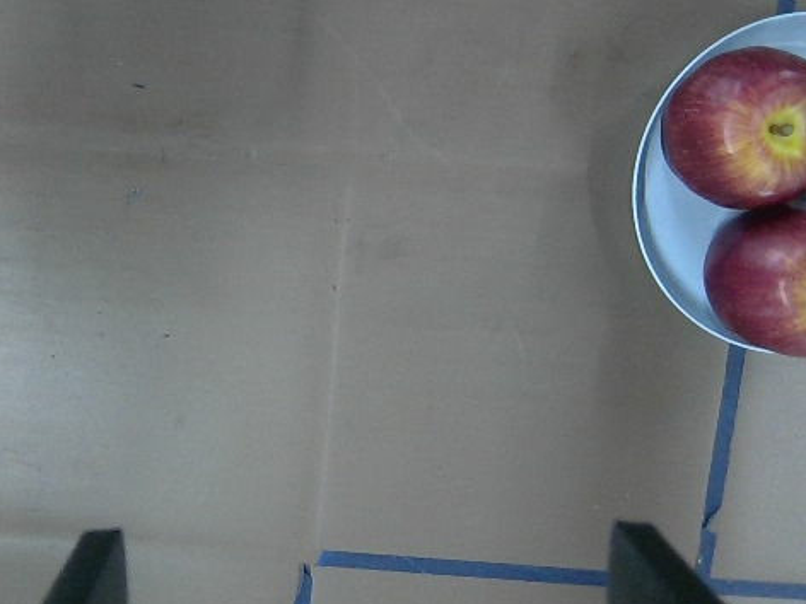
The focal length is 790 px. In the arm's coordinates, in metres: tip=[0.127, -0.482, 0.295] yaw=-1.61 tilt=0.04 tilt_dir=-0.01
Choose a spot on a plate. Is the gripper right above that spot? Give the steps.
Plate: at (678, 224)
Where the gripper would land: (330, 332)
Error right in the picture ≈ 0.192 m
Error up in the picture ≈ 0.057 m
Picture right, in the arm's axes = (cos(yaw), sin(yaw)) = (cos(-1.61), sin(-1.61)) = (-0.039, -0.999)
Picture up, in the arm's axes = (-sin(yaw), cos(yaw)) = (0.999, -0.039)
Move = error right * picture right + error up * picture up = 0.192 * (-0.039, -0.999) + 0.057 * (0.999, -0.039) = (0.049, -0.194) m
Target = tip + move = (0.127, -0.482) + (0.049, -0.194) = (0.176, -0.676) m
Length of the move = sqrt(0.049^2 + (-0.194)^2) = 0.200 m
Lined up (within 0.02 m)? 0.200 >= 0.02, so no
